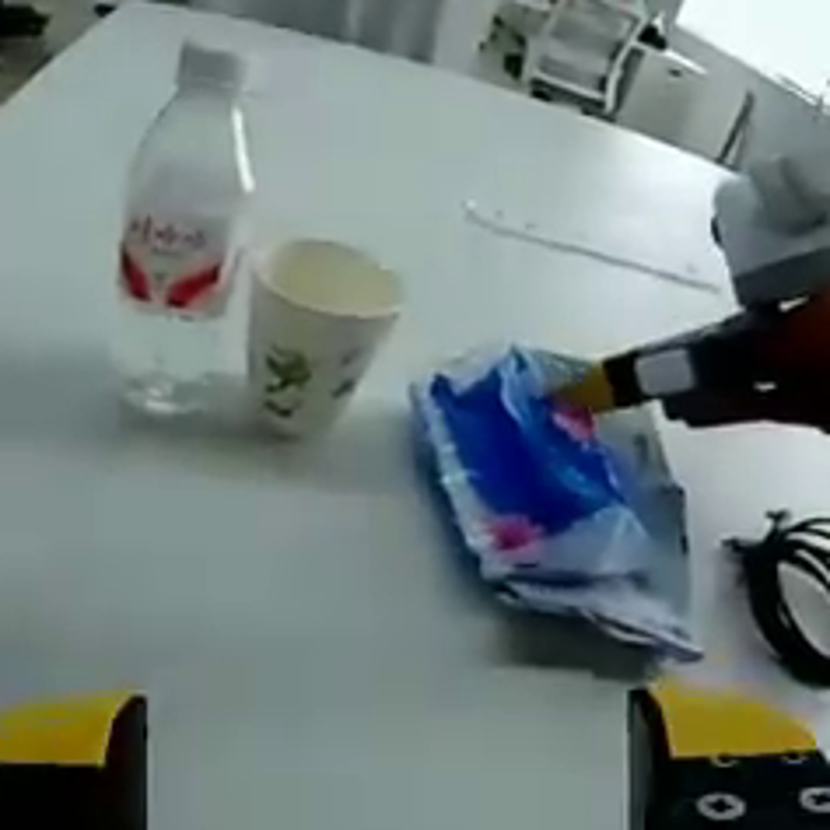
From the camera's viewpoint, on which side of the paper cup is the blue plastic packet at (x=551, y=495) not located: left or right?
Options: right | left

left

If you numbered the blue plastic packet at (x=551, y=495) and the paper cup from left to right, which would get number 1: the blue plastic packet at (x=551, y=495) or the paper cup?
Options: the blue plastic packet | the paper cup

the paper cup

If the image is read out row by row starting from the top, is the paper cup reached after the blue plastic packet at (x=551, y=495)?
Options: no | yes

no

